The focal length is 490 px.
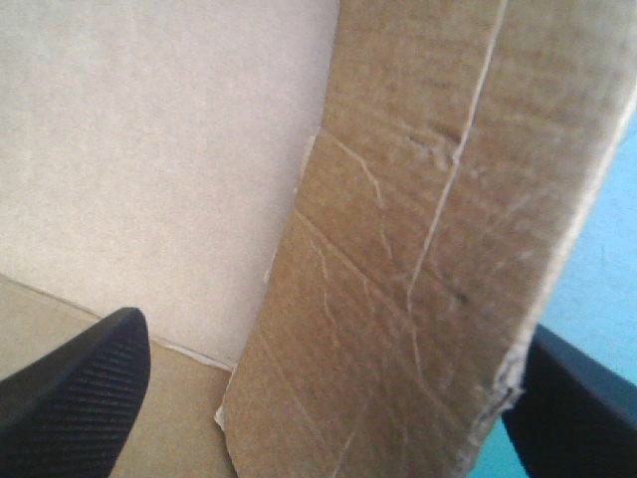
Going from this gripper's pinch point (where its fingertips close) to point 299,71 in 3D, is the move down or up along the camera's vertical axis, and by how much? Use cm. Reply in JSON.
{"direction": "up", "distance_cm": 9.0}

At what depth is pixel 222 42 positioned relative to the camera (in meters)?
0.20

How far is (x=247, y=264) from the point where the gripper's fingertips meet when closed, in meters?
0.10

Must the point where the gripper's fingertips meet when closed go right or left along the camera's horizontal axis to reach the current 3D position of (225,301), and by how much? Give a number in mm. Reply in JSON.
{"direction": "left", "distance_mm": 43}

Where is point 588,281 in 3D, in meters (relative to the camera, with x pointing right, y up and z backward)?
(0.105, -0.025, -0.192)

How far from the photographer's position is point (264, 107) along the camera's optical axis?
20.3cm

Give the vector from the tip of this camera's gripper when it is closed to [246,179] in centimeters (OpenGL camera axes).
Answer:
(-3.2, 4.8, -8.8)

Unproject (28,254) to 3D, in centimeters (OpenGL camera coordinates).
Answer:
(-13.8, -1.8, -23.7)

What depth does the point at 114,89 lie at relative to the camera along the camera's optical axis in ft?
0.71

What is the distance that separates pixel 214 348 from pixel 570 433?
16.7 centimetres

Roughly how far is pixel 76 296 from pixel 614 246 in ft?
0.77

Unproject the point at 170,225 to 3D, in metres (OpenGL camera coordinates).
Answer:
(-0.066, -0.004, -0.221)

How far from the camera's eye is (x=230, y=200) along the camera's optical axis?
213mm

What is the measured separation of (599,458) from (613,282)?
13.0 cm

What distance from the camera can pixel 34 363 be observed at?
3.55 inches

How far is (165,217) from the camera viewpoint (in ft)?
0.72

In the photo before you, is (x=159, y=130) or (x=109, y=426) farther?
(x=159, y=130)

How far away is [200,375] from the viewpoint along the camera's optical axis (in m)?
0.22

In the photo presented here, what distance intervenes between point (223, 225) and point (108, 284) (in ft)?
0.21

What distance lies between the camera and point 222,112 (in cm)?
20.7

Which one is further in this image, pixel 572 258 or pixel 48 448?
pixel 572 258

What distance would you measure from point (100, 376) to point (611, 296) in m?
0.18

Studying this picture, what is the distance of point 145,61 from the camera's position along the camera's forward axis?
0.690 ft

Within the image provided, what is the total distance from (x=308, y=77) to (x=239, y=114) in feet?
0.11
